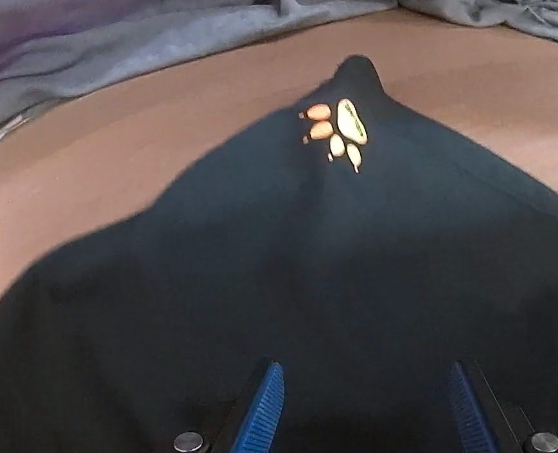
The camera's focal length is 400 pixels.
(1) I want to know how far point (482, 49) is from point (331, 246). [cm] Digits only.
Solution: 26.8
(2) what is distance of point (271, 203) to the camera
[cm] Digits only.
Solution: 19.3
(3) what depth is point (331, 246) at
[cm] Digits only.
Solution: 17.4
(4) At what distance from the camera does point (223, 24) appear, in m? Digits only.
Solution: 0.314
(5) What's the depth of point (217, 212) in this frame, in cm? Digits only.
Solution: 19.1
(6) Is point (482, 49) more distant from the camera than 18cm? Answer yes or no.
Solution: Yes.
